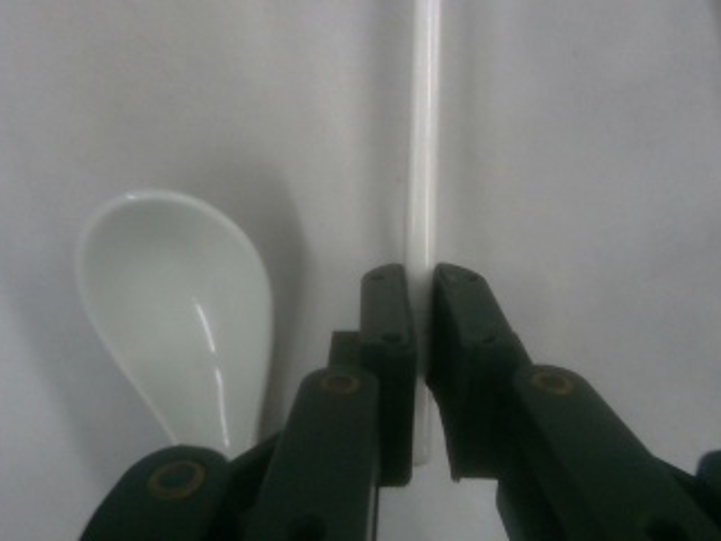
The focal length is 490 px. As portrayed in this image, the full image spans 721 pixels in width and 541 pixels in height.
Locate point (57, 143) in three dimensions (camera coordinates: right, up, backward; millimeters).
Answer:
(-76, 32, -124)

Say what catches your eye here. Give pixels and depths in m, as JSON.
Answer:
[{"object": "white ceramic spoon", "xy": [179, 309], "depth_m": 0.115}]

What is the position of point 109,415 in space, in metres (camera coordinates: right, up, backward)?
(-0.068, -0.039, -0.134)

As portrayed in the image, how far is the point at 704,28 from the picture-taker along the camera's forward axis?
0.397 feet

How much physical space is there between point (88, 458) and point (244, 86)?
10.8 cm

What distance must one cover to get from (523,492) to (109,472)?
11.9 cm

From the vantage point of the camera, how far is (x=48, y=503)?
0.450ft

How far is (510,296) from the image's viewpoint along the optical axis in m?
0.130

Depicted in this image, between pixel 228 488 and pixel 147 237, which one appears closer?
pixel 228 488

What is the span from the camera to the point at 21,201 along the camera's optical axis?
4.95 inches

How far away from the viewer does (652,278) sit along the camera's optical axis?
5.10 inches

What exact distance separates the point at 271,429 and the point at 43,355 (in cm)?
6.4

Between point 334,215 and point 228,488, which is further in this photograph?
point 334,215

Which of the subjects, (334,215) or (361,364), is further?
(334,215)

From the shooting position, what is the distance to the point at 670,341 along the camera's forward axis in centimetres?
13.2

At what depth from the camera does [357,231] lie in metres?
0.127

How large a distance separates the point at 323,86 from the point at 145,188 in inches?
2.04

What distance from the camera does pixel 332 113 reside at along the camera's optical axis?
0.123 meters
